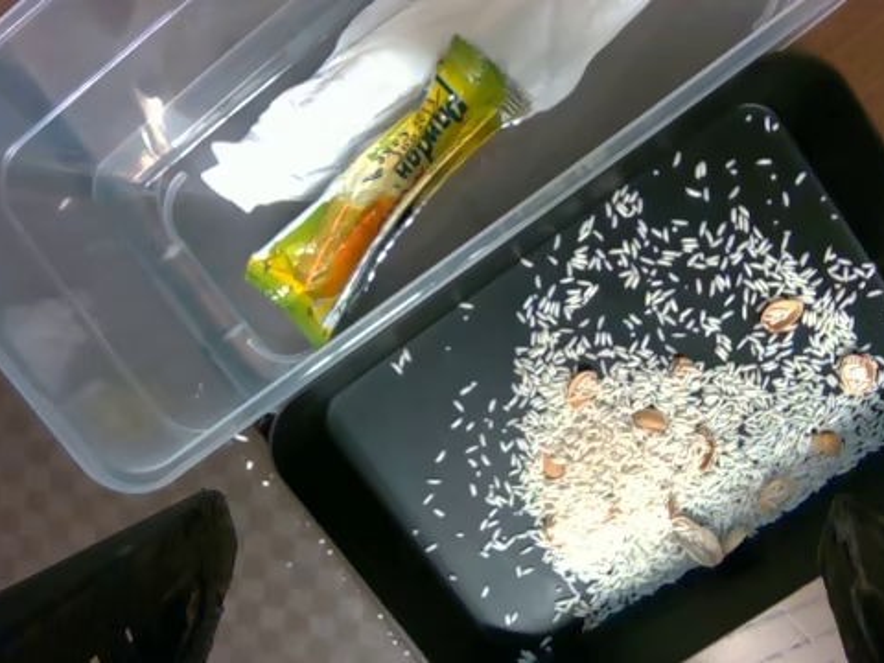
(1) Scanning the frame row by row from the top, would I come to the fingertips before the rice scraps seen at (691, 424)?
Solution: No.
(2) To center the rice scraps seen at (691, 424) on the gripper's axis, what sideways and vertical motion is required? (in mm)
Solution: Move 78 millimeters to the right and 84 millimeters down.
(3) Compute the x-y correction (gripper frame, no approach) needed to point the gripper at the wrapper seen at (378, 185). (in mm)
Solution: The alignment correction needed for the wrapper seen at (378, 185) in the end effector's frame is 58 millimeters to the left and 24 millimeters up.
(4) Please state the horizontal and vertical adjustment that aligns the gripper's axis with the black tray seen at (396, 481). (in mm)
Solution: To line the gripper up with the black tray seen at (396, 481) in its own frame, it should move 60 millimeters to the left and 114 millimeters down.
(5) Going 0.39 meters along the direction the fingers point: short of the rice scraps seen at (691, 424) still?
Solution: No
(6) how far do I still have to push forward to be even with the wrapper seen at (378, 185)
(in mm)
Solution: 170 millimeters from the fingertips.
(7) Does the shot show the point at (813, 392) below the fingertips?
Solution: No.
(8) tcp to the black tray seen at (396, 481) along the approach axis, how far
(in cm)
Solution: That'd be 15.7 centimeters.
